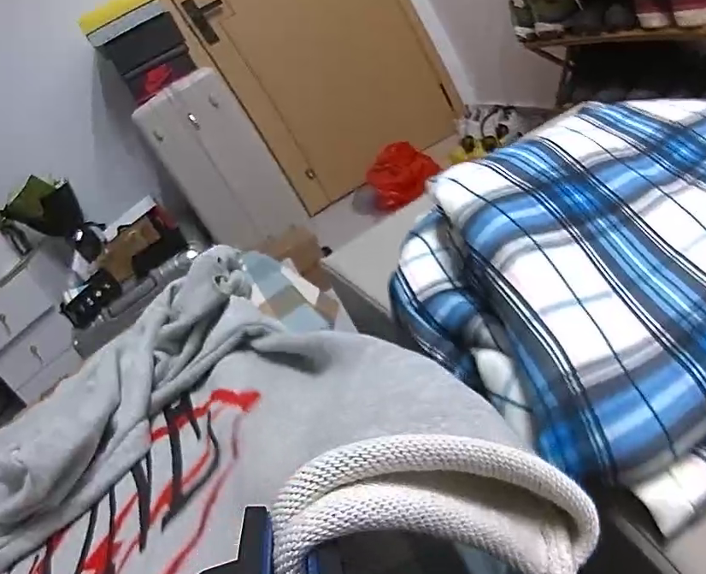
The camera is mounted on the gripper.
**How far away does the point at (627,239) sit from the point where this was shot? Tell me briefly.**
The point at (627,239) lies at roughly 0.23 meters from the camera.

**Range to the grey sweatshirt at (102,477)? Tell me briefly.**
The camera is separated from the grey sweatshirt at (102,477) by 0.39 meters.

